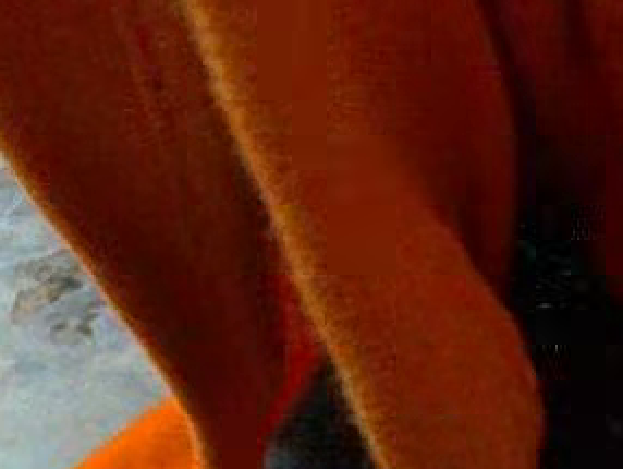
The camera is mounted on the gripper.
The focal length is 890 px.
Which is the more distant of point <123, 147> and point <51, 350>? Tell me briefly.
The more distant is point <51, 350>.
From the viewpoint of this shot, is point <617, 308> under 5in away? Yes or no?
Yes
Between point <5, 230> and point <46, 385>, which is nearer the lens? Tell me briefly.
That would be point <46, 385>.
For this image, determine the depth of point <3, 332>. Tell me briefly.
40.8in from the camera.
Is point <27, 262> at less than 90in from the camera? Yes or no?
Yes
